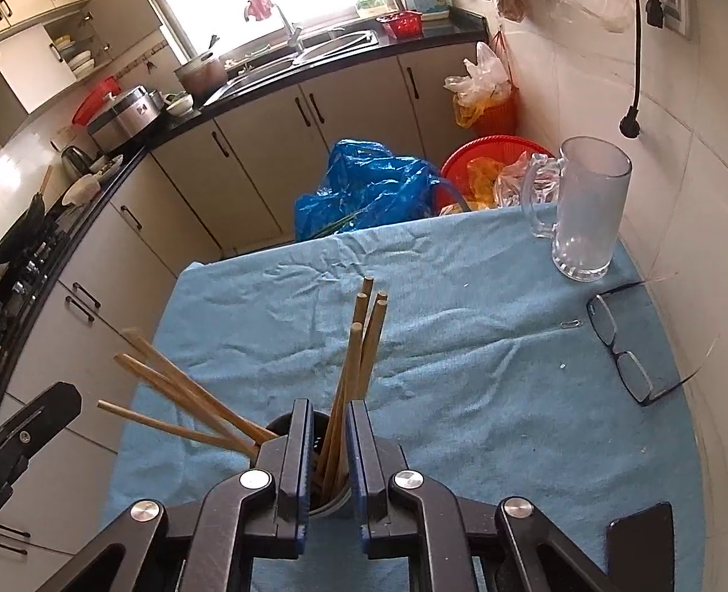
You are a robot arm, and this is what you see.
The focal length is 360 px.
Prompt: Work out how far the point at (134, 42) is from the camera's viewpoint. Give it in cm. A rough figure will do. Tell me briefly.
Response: The z-distance from the camera to the point at (134, 42) is 121 centimetres.

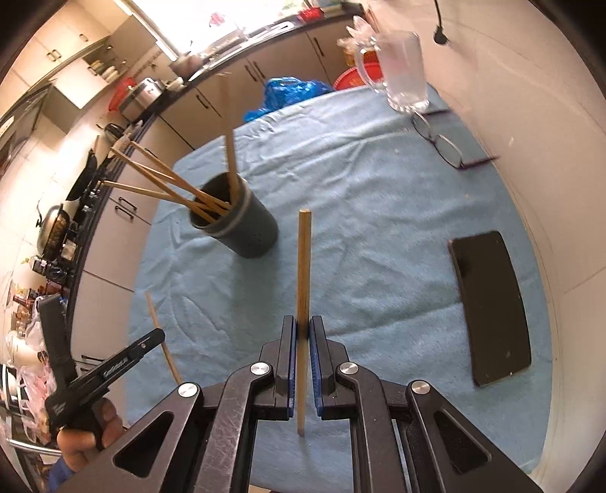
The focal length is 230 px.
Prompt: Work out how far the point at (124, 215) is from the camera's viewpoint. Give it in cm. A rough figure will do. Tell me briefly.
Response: The z-distance from the camera to the point at (124, 215) is 93 centimetres.

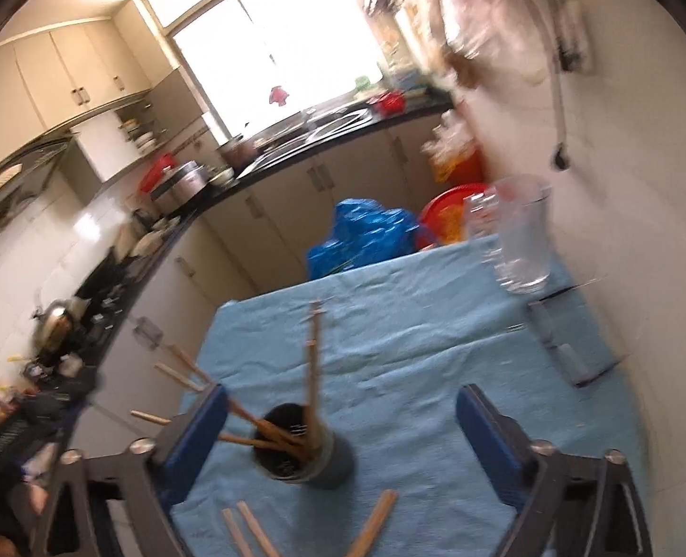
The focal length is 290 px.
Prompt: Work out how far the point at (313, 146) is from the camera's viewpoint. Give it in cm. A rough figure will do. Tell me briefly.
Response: The z-distance from the camera to the point at (313, 146) is 124 centimetres.

